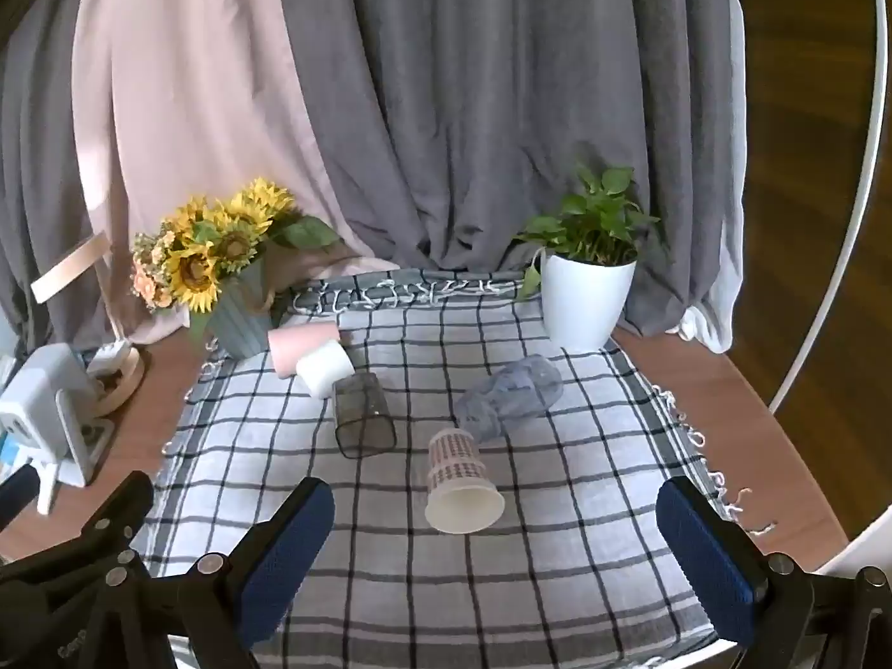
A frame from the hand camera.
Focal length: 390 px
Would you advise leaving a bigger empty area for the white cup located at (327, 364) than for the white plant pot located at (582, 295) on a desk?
No

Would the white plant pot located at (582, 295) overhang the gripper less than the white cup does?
No

